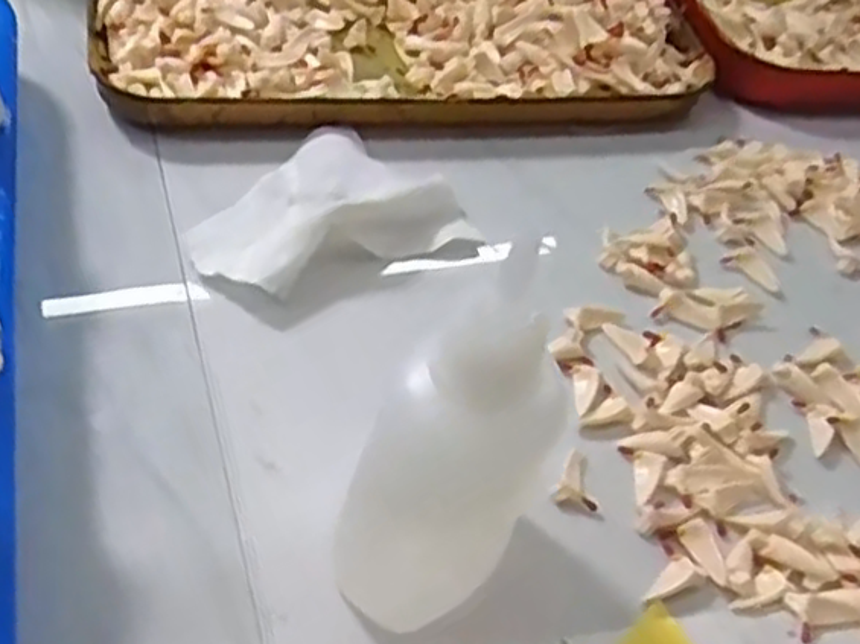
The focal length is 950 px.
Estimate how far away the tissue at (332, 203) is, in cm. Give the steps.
Endpoints: (190, 260), (452, 187)
True size ≈ 7.5 cm
Size in pixels = √((452 − 190)² + (260 − 187)²) = 272 px
Distance from the camera = focal length × true size ÷ size in pixels = 950 × 7.5 ÷ 272 = 26.2 cm
